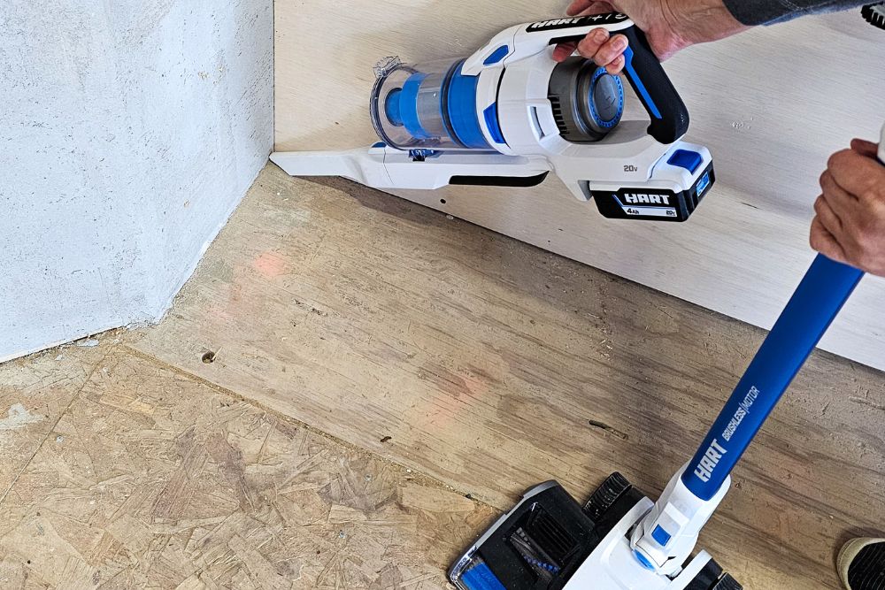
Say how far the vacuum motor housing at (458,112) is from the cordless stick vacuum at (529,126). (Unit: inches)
Around 3.6 inches, point to point.
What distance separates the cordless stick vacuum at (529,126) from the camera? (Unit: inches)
47.0 inches from the camera.
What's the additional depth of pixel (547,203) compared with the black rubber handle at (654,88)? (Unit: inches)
Looks like 13.4 inches.
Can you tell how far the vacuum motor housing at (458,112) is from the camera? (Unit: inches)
It's about 49.3 inches away.
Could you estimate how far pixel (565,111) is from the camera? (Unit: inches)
I'd estimate 46.2 inches.
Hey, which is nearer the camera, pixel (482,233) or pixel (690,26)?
The closer one is pixel (690,26).
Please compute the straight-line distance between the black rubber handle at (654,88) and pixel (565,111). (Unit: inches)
Around 3.7 inches.
